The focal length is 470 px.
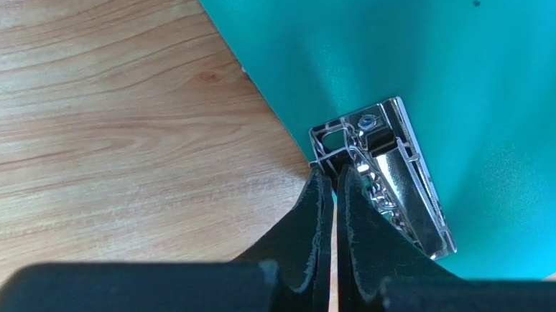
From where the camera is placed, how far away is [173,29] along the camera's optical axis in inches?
4.39

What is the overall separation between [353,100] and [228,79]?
1.45 inches

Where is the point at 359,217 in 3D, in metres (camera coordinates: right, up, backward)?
(0.018, -0.013, -0.102)

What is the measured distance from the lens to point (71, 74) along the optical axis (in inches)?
4.44

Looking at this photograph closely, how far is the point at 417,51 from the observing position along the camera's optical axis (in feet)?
0.422

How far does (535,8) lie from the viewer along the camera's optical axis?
12.8 cm

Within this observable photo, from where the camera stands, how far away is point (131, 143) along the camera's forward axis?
0.128 metres

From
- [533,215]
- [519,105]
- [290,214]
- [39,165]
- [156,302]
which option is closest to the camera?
[156,302]

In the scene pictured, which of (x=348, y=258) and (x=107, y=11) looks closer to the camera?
(x=348, y=258)

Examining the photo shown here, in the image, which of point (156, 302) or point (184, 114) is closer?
point (156, 302)

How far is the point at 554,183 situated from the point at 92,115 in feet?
0.587

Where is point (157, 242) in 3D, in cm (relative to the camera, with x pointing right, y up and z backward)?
(-3.7, -2.6, -15.3)

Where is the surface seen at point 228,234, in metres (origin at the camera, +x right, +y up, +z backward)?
(-0.016, -0.026, -0.160)

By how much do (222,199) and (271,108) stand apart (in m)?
0.035

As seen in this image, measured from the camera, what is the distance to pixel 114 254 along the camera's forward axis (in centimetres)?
15.2

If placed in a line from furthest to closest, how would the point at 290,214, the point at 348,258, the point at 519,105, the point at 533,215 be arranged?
1. the point at 533,215
2. the point at 519,105
3. the point at 290,214
4. the point at 348,258

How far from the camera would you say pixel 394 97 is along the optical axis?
138mm

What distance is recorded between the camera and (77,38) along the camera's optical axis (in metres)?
0.108

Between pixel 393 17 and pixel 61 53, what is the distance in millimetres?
81

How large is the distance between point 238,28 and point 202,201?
0.058 m

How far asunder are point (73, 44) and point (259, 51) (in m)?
0.042

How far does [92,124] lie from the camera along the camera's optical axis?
0.122 meters

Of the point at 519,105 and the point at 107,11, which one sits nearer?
the point at 107,11
